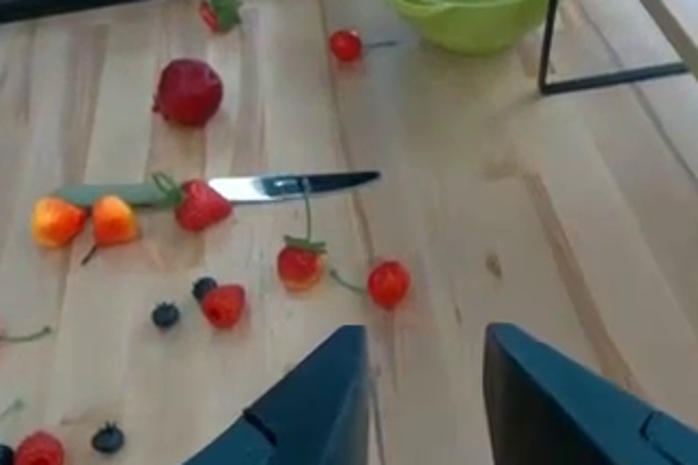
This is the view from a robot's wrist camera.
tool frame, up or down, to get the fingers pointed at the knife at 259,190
Down.

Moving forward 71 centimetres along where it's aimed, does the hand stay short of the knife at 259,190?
No.

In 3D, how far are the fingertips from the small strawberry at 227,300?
Roughly 11.7 inches.

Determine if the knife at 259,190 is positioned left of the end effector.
Yes.

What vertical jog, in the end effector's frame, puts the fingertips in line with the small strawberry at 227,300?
4.3 inches down.

